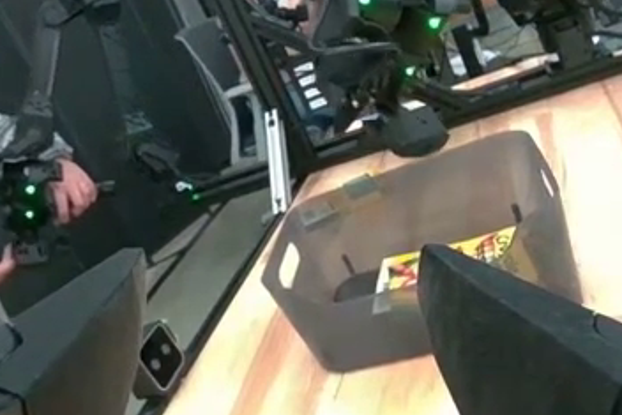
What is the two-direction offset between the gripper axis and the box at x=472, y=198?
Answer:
6.6 inches to the right; 4.2 inches down
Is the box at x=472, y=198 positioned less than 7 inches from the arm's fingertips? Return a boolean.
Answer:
false
